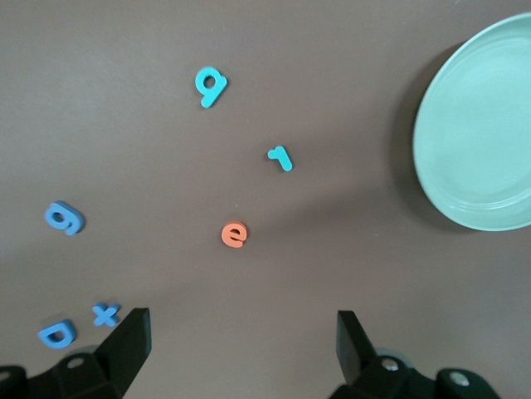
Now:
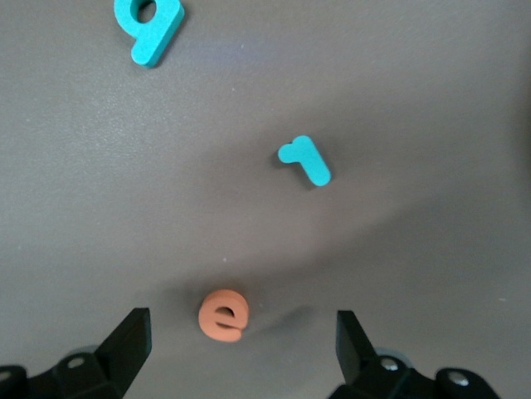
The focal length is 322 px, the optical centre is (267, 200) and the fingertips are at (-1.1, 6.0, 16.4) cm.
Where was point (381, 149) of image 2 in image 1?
[318, 154]
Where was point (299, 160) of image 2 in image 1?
[277, 158]
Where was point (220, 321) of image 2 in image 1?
[232, 236]
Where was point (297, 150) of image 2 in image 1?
[277, 152]
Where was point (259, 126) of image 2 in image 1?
[259, 140]
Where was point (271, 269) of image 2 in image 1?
[260, 211]
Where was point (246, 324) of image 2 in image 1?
[246, 239]
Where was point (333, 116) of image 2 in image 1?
[296, 137]
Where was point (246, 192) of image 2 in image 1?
[250, 172]
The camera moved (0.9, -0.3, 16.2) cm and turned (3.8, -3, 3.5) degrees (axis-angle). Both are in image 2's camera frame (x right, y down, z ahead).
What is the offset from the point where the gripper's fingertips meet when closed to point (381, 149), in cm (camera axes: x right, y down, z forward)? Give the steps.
In image 1: (318, 154)
Lens distortion: small
With the camera's turn undone = (318, 154) rotated by (-3.8, 3, -3.5) degrees = (333, 172)
Shift in x = 333 - 381 = -48 px
Pixels from centre = 333 - 267 = 66 px
Depth = (focal length × move right - pixels from centre × move ahead) / shift = (322 × 0.9 - 66 × 16.2) / (-48) = (289.8 - 1069.2) / (-48) = -779.4 / (-48) = 16.2 cm
Right of the camera = (x - centre x) × depth / focal length = (381 - 267) × 16.2 / 322 = 5.7 cm
Down from the camera = (y - centre y) × depth / focal length = (149 - 200) × 16.2 / 322 = -2.6 cm
From the fingertips = (right, down, depth) - fingertips = (5.7, -2.6, 16.2) - (-1.1, 6.0, 16.4) = (6.8, -8.6, -0.2) cm
Between the fingers? no
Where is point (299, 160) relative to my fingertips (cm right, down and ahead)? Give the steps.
In image 1: (277, 158)
Lens distortion: small
With the camera's turn undone = (277, 158) rotated by (-3.8, 3, -3.5) degrees = (292, 178)
Shift in y = 178 - 160 = 18 px
Pixels from centre = 178 - 200 = -22 px
Depth = (focal length × move down - pixels from centre × move ahead) / shift = (322 × (-0.3) - (-22) × 16.2) / 18 = (-96.6 - (-356.4)) / 18 = 259.8 / 18 = 14.4 cm
Right of the camera = (x - centre x) × depth / focal length = (299 - 267) × 14.4 / 322 = 1.4 cm
Down from the camera = (y - centre y) × depth / focal length = (160 - 200) × 14.4 / 322 = -1.8 cm
From the fingertips = (right, down, depth) - fingertips = (1.4, -1.8, 14.4) - (-1.1, 6.0, 16.4) = (2.5, -7.8, -2.0) cm
Between the fingers? no
